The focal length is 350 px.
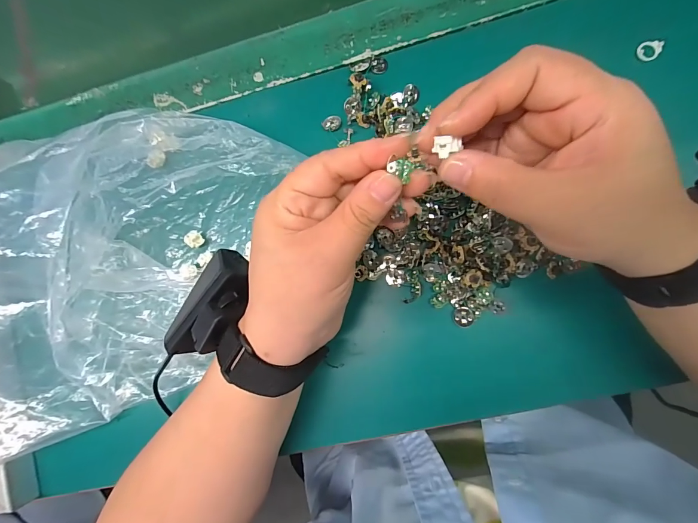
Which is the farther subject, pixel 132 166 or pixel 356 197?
pixel 132 166

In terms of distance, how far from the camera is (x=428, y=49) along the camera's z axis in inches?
11.42

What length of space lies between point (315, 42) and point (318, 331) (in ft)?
0.84

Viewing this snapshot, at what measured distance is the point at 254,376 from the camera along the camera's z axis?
0.19m

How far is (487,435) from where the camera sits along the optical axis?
292 millimetres

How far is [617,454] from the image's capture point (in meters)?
0.25

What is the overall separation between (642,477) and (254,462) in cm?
25.1

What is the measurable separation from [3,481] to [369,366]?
0.32 metres

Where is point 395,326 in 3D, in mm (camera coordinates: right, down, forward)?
(46, 64, 341)

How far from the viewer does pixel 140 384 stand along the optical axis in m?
0.30

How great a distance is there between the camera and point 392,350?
1.123ft

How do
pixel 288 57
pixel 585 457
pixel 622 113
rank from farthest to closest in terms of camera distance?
pixel 288 57, pixel 585 457, pixel 622 113

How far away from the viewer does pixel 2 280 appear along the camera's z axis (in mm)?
324

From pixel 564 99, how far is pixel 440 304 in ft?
0.54

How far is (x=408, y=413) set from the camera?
0.34m

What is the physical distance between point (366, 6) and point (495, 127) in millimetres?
202

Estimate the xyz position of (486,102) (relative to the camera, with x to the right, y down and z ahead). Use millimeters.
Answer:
(56, -64, 140)

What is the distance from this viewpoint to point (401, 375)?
0.34m

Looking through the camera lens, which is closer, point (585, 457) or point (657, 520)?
point (657, 520)

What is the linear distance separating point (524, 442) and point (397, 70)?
12.81 inches

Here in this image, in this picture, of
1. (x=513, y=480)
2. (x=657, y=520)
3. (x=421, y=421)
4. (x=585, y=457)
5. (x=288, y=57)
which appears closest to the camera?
(x=657, y=520)

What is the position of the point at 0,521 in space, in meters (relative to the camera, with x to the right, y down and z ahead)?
(-0.442, 0.331, 0.440)

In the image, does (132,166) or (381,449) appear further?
(381,449)
